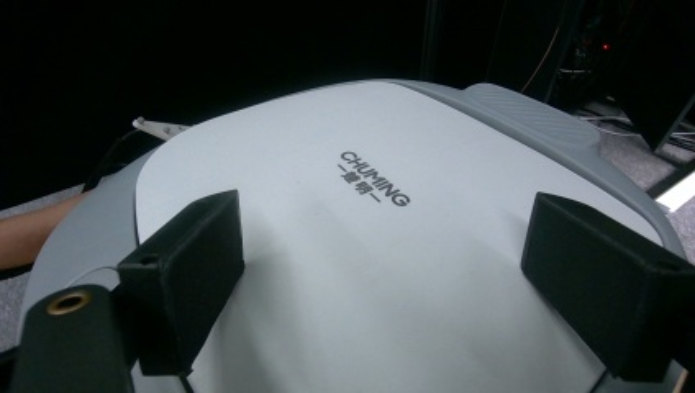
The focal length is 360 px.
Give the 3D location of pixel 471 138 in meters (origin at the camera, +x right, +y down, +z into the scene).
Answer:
(0.056, -0.026, 0.159)

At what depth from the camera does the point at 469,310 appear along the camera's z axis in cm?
8.7

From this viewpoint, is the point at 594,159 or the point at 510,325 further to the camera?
the point at 594,159

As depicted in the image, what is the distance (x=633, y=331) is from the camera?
0.064 metres

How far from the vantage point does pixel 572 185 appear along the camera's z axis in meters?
0.122

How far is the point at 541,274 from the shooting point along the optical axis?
0.087 meters

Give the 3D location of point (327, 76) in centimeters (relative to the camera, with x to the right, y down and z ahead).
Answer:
(-7.8, -47.1, 139.6)

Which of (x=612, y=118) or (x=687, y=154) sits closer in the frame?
(x=687, y=154)

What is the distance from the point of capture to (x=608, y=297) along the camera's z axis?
0.069 meters

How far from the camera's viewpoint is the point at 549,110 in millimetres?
167

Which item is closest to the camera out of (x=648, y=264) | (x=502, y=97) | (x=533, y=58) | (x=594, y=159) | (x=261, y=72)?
(x=648, y=264)

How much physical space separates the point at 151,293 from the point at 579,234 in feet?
0.282

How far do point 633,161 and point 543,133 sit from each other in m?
1.844

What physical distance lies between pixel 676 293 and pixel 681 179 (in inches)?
75.75

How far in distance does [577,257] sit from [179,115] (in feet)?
4.200

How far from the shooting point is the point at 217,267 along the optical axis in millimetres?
81

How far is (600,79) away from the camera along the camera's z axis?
179.2cm
